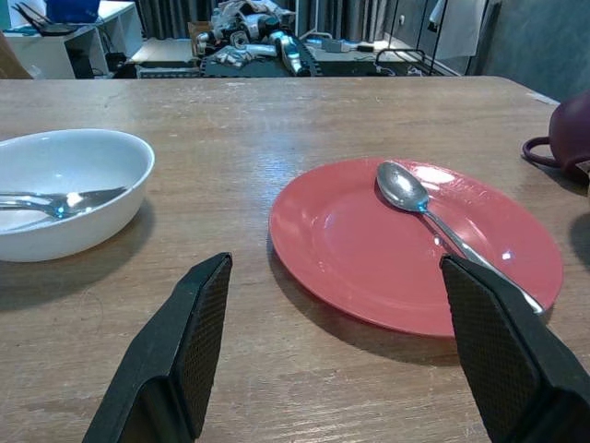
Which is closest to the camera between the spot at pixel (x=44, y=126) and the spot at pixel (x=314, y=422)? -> spot at pixel (x=314, y=422)
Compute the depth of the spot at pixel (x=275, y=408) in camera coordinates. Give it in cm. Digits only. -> 17.4
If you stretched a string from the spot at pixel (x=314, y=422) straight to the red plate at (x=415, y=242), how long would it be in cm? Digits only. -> 14.5
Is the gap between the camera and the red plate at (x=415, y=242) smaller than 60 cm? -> yes
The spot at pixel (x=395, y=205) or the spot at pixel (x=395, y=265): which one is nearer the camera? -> spot at pixel (x=395, y=265)
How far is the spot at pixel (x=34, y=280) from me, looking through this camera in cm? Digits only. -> 22.8
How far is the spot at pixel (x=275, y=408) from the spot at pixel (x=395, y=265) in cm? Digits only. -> 11.8
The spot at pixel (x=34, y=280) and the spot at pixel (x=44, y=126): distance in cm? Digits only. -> 29.4
